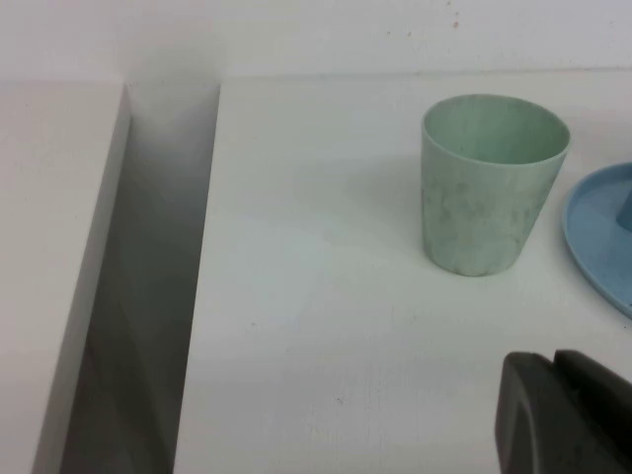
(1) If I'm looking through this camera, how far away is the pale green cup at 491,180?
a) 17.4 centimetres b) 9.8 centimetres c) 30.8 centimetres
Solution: c)
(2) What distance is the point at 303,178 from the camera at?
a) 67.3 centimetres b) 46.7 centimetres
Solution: b)
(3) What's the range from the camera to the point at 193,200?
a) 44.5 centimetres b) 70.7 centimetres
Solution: b)
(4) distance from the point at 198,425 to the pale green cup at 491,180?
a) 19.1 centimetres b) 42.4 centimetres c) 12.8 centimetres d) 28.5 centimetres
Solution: a)
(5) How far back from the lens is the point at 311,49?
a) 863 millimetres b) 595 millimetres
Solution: b)
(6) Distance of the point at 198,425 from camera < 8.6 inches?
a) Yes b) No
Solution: b)
